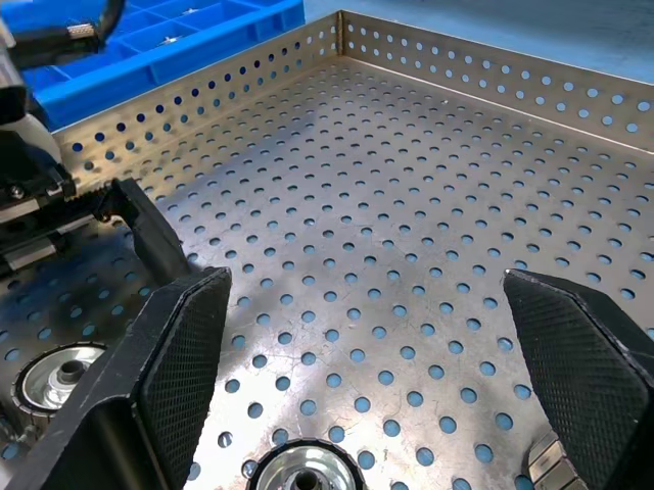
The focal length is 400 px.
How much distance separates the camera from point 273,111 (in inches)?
12.81

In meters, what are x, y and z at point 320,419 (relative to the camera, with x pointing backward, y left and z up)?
(-0.158, 0.000, -0.067)

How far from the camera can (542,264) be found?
0.203 meters

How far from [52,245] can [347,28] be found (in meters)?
0.309

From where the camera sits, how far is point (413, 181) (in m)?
0.255

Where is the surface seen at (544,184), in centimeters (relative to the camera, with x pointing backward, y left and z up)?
(-24.3, -13.6, 3.9)

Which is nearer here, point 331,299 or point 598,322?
point 598,322

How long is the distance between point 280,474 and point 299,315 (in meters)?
0.071

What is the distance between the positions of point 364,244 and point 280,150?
0.356 ft

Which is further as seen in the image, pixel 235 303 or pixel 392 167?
pixel 392 167

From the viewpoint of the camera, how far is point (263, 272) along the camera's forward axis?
212mm

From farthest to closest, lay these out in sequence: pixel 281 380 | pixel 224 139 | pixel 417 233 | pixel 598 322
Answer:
pixel 224 139 > pixel 417 233 > pixel 281 380 > pixel 598 322

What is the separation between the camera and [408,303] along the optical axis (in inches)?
7.60

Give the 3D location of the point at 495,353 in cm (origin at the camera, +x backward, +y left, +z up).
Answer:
(-17.3, -7.5, -4.6)

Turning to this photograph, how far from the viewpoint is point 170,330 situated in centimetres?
6.9

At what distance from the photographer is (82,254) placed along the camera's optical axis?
0.227m

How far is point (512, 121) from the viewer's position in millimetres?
291

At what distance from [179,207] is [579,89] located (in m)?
0.273

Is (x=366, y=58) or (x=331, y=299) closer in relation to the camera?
(x=331, y=299)

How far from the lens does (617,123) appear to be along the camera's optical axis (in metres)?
0.259

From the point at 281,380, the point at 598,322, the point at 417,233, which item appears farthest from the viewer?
the point at 417,233

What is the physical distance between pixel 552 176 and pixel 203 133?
0.245 metres

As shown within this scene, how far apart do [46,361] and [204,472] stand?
0.084 meters
